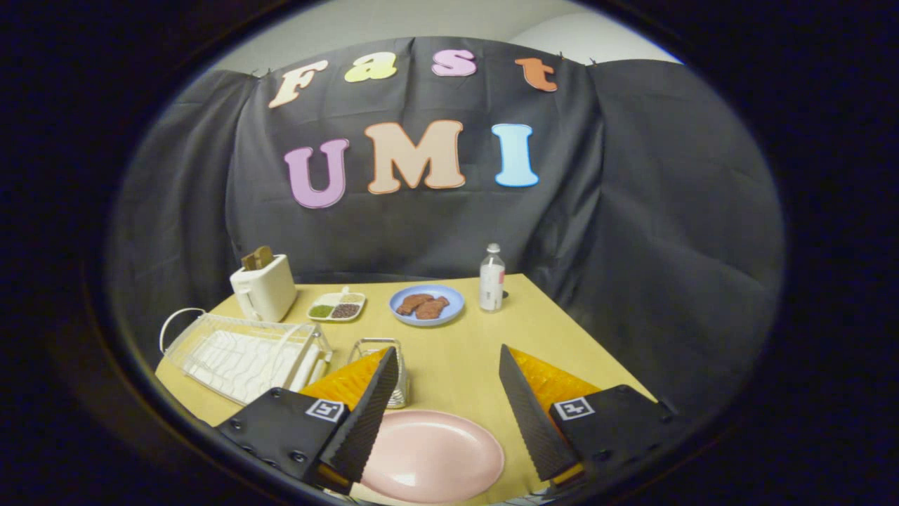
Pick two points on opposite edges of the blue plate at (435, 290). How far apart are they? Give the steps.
Actual size ≈ 21.1 cm
Edge pixels: (389, 305), (463, 305)
Apparent size = 463 - 389 = 74 px
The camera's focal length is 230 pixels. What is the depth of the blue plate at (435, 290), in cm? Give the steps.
Depth = focal length · actual size / apparent size = 230 · 21.1 / 74 = 65.6 cm
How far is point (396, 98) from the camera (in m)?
0.64
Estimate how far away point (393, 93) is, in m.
0.63
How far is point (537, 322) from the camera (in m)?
0.55
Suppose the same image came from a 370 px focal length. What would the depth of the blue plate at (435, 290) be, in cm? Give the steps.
Depth = focal length · actual size / apparent size = 370 · 21.1 / 74 = 105.5 cm
